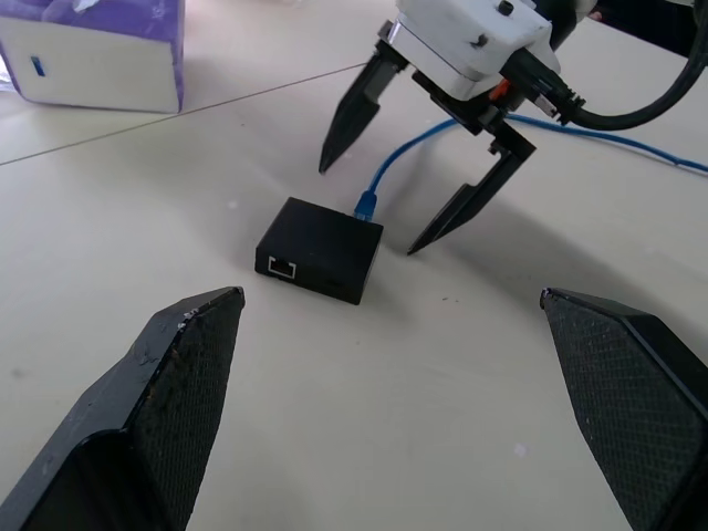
Q1. The surface at (534, 230) from the surface at (273, 486), distance? Round it.
A1. Around 21 centimeters.

Q2. Which is closer: the surface at (273, 486), the surface at (534, 230)?
A2. The surface at (273, 486).

Q3. Straight-line distance, the surface at (173, 110) to the small black box located at (320, 249)? Round it.
A3. Around 14 centimeters.

Q4. So how far is the surface at (517, 281) from the surface at (571, 293)? Round it.
A4. Around 14 centimeters.

Q5. Which is at less depth: the small black box located at (320, 249) or the surface at (173, 110)?
A5. The small black box located at (320, 249).

Q6. Is the surface at (517, 281) nearer than 40 centimeters to the camera or not? Return a boolean.
A6. True

